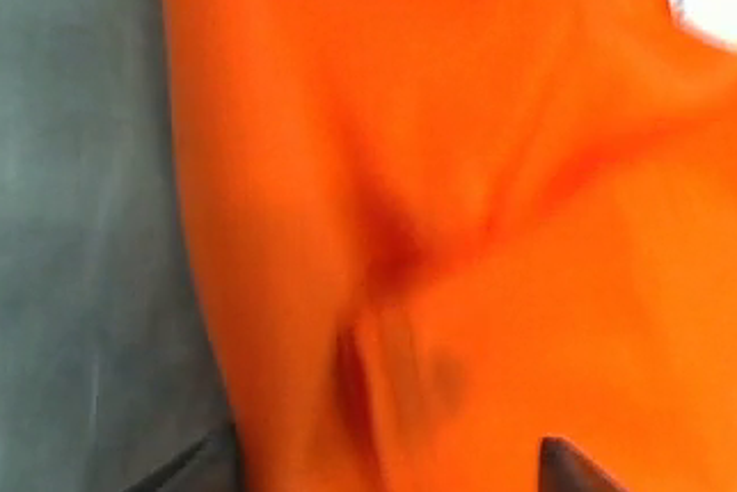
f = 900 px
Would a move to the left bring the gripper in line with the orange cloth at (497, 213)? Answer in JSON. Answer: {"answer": false}
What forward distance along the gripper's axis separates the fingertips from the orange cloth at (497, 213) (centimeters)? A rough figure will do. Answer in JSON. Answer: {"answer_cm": 6}
